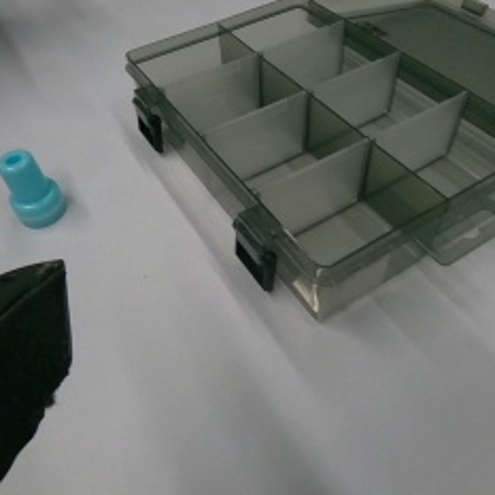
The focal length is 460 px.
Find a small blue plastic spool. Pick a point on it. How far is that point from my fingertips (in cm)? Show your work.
Where the fingertips would meet: pixel (284, 266), depth: about 11.2 cm
Small blue plastic spool: pixel (37, 200), depth: about 23.8 cm
Forward = object depth - fingertip depth = 23.8 - 11.2 = 12.6 cm
Right of the fingertips: about -11.8 cm
Down from the fingertips: about -2.7 cm
Total distance = sqrt(forward^2 + right^2 + down^2) = sqrt(12.6^2 + (-11.8)^2 + (-2.7)^2) = 17.5 cm
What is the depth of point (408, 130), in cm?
22.4
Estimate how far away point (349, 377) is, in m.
0.185
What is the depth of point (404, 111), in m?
0.285
